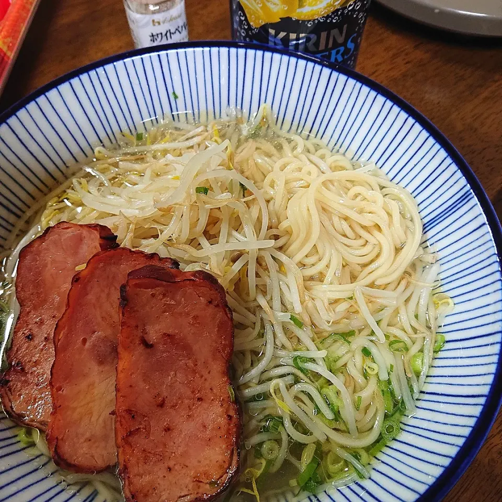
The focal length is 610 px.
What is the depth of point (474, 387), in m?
0.235
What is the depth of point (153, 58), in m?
0.317
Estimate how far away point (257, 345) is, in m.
0.276
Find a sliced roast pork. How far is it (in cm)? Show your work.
Pixel: (90, 362)
Edges: (71, 469), (112, 249)
Size in pixels = sqrt((112 - 71)^2 + (469 - 249)^2) = 224 px
Actual size: about 9.0 cm
Depth = focal length * actual size / size in pixels = 610 * 9.0 / 224 = 24.5 cm
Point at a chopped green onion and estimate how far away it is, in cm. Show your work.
Pixel: (386, 396)
Edges: (381, 380), (390, 412)
Size in pixels = sqrt((390 - 381)^2 + (412 - 380)^2) = 33 px
Actual size: about 1.5 cm
Depth = focal length * actual size / size in pixels = 610 * 1.5 / 33 = 27.7 cm
